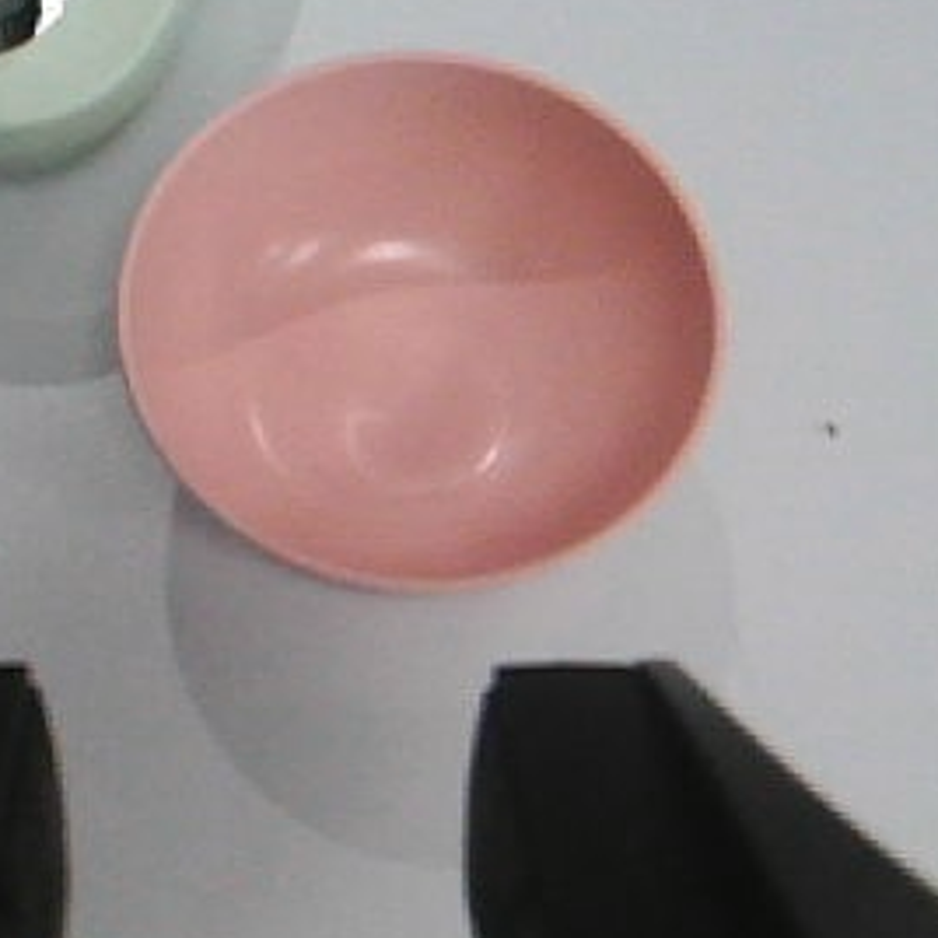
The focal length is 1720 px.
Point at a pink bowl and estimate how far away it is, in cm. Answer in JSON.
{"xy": [418, 292], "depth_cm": 42.8}
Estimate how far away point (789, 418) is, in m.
0.430
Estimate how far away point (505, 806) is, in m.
0.101
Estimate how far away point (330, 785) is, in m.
0.396
